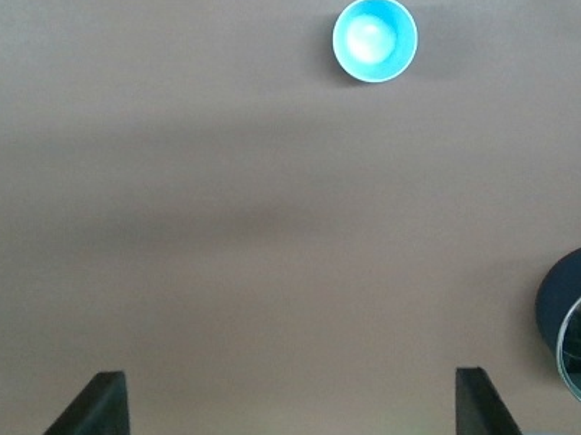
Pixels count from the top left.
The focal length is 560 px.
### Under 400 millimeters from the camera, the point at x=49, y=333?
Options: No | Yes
No

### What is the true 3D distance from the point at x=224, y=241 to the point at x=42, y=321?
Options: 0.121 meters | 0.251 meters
0.251 meters

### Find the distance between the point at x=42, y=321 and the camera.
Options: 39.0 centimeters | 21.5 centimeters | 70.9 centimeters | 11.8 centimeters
70.9 centimeters

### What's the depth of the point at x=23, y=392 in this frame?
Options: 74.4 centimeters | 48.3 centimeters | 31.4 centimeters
74.4 centimeters

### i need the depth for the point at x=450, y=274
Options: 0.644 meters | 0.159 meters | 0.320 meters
0.644 meters

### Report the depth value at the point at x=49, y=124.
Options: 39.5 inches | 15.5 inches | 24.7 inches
24.7 inches

